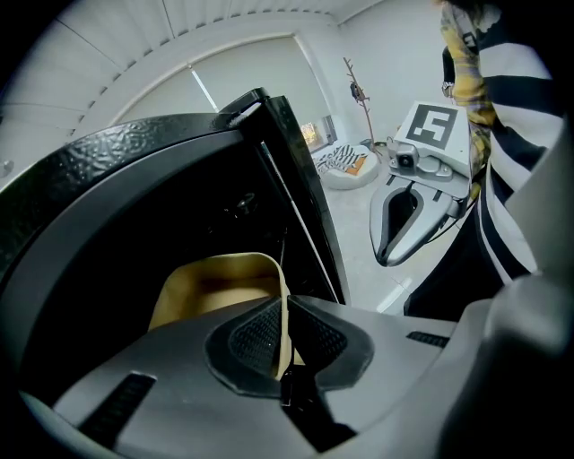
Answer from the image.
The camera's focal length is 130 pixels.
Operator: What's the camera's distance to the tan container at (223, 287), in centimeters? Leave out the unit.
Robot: 14
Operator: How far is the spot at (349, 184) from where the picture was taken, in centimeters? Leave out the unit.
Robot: 147
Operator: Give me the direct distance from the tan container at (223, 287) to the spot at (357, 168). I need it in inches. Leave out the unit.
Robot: 69
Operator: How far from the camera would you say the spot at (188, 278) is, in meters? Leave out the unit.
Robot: 0.14
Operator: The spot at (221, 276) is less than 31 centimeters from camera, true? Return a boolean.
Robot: true
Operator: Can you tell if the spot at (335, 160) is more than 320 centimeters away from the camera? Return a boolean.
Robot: false
